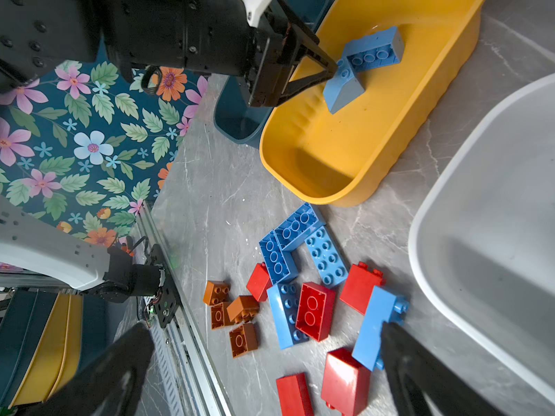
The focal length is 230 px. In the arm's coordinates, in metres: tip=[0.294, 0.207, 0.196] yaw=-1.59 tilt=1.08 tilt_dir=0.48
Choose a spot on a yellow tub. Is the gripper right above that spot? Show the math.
Yellow tub: at (330, 155)
Spot straight below the gripper: (391, 326)
Gap right in the image ≈ -0.033 m
Gap up in the image ≈ 0.190 m
Image right, in the arm's axes = (cos(yaw), sin(yaw)) = (cos(-1.59), sin(-1.59)) = (-0.019, -1.000)
Image up, in the arm's axes = (-sin(yaw), cos(yaw)) = (1.000, -0.019)
Move = gap right * image right + gap up * image up = -0.033 * (-0.019, -1.000) + 0.190 * (1.000, -0.019) = (0.191, 0.029) m
Target = tip + move = (0.294, 0.207) + (0.191, 0.029) = (0.485, 0.236) m
Distance to move = sqrt(0.191^2 + 0.029^2) = 0.193 m
Lined up (within 0.02 m)? 0.193 >= 0.02, so no
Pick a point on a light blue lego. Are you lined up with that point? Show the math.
Light blue lego: at (385, 308)
Spot straight below the gripper: (391, 326)
Gap right in the image ≈ 0.006 m (measured parallel to the ground, though from here the point appears left of the landing spot)
Gap up in the image ≈ 0.014 m
Image right, in the arm's axes = (cos(yaw), sin(yaw)) = (cos(-1.59), sin(-1.59)) = (-0.019, -1.000)
Image up, in the arm's axes = (-sin(yaw), cos(yaw)) = (1.000, -0.019)
Move = gap right * image right + gap up * image up = 0.006 * (-0.019, -1.000) + 0.014 * (1.000, -0.019) = (0.014, -0.006) m
Target = tip + move = (0.294, 0.207) + (0.014, -0.006) = (0.308, 0.201) m
Distance to move = sqrt(0.014^2 + (-0.006)^2) = 0.015 m
Lined up (within 0.02 m)? 0.015 < 0.02, so yes
